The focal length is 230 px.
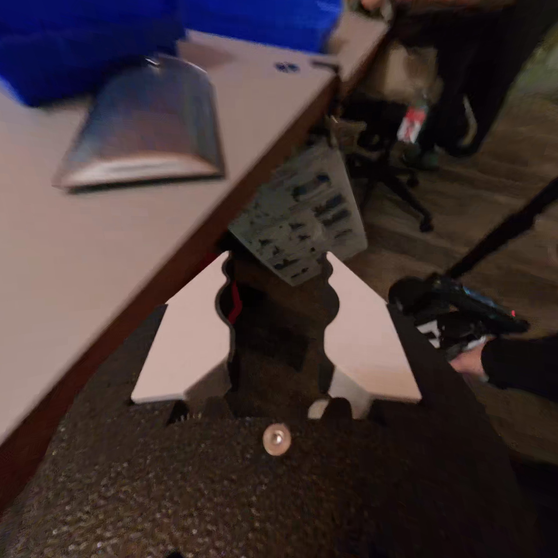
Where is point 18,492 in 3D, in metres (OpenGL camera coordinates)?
(-0.114, -0.094, -0.103)

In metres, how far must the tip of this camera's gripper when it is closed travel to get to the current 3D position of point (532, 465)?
0.360

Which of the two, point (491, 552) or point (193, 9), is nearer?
point (491, 552)

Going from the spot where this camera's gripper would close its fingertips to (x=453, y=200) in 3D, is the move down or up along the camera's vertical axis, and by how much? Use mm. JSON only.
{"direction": "up", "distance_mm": 435}

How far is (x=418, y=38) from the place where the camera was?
2.055 ft

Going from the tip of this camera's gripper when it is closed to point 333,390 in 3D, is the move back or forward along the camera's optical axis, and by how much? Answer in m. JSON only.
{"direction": "back", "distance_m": 0.079}

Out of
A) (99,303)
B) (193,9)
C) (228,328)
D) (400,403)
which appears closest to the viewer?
(400,403)

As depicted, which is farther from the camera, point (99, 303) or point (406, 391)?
point (99, 303)

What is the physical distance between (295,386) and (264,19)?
2.856 feet

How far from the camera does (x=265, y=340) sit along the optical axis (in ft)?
2.797

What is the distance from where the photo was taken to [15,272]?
5.09 inches

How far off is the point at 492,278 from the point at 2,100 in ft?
4.948

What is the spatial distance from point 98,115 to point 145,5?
14.7 cm

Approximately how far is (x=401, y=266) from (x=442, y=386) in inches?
44.52

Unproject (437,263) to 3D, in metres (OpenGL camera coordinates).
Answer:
(0.735, 0.071, -1.088)

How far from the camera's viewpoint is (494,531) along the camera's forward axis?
41mm

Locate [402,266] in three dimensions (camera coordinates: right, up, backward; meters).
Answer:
(0.562, 0.058, -1.068)

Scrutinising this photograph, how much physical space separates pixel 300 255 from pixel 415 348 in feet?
2.014

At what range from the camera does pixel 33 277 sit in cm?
12.8

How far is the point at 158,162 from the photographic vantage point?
17.0cm

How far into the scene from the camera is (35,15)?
0.193 m

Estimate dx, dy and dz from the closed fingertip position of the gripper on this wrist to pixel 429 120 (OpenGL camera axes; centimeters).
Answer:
(49.0, 50.1, -61.0)

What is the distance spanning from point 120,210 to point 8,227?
64mm

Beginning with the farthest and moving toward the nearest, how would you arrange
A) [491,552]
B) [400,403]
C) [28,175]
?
[28,175], [400,403], [491,552]

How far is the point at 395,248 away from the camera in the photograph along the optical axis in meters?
1.125

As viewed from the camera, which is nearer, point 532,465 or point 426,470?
point 426,470

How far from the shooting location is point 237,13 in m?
0.379
